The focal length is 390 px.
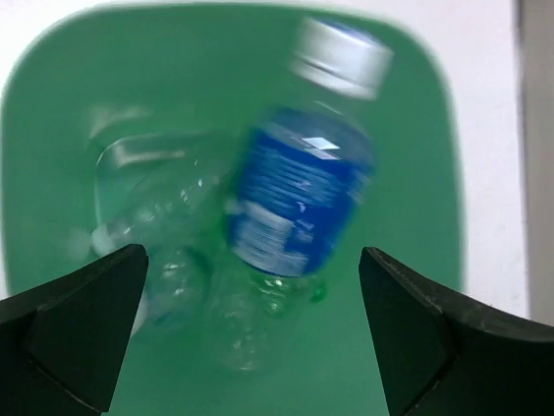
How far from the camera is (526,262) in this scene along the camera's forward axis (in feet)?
2.022

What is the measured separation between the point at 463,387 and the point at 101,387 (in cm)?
9.7

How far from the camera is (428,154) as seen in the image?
218 millimetres

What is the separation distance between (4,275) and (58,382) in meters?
0.319

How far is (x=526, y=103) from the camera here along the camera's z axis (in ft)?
1.942

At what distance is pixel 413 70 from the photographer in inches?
7.88

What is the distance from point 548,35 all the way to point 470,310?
0.694 m

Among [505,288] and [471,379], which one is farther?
[505,288]

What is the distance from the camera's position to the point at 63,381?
8.9cm

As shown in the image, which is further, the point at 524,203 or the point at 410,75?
the point at 524,203

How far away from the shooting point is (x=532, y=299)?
2.078 ft

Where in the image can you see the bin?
(46, 99)

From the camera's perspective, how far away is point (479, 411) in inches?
2.73

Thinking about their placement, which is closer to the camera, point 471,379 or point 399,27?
point 471,379

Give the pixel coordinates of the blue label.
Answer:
(297, 193)

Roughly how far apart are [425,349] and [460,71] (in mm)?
545

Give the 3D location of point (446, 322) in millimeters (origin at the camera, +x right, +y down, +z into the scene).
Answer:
(35, 24, 81)

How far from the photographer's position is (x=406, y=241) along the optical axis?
0.811 ft

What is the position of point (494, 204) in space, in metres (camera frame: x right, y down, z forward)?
(0.323, -0.006, 0.579)
